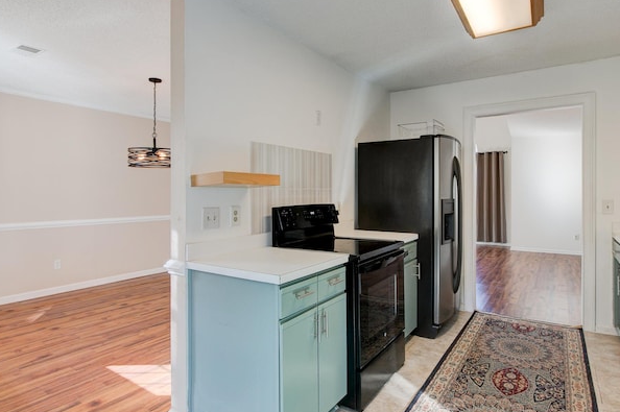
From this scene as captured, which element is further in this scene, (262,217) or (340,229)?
(340,229)

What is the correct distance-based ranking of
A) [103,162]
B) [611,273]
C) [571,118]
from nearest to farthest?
[611,273], [103,162], [571,118]

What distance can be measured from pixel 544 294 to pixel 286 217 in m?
3.70

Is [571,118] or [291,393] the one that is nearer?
[291,393]

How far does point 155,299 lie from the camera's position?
4326 millimetres

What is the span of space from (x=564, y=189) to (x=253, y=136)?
759 centimetres

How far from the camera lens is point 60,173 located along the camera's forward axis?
4580 millimetres

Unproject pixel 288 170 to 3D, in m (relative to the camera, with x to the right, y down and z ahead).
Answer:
(-0.16, -0.26, 2.67)

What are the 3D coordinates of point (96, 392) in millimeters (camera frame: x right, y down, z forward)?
(-1346, 1178, 2296)

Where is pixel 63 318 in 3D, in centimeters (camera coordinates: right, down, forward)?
(-250, 114, 368)

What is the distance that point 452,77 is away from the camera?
3.73m

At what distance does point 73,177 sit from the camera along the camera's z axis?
471 centimetres

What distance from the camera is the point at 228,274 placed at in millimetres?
1744

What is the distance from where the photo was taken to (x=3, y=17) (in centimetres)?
245

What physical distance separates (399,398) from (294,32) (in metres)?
2.52

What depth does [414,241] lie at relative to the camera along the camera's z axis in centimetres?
315

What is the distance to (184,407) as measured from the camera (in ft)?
6.37

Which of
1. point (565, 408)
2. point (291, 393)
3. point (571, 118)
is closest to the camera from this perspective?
point (291, 393)

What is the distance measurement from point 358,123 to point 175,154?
213 centimetres

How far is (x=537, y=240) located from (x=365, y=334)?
7238 millimetres

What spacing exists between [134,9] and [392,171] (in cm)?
233

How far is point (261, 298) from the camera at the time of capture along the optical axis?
1.64m

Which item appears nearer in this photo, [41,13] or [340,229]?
[41,13]
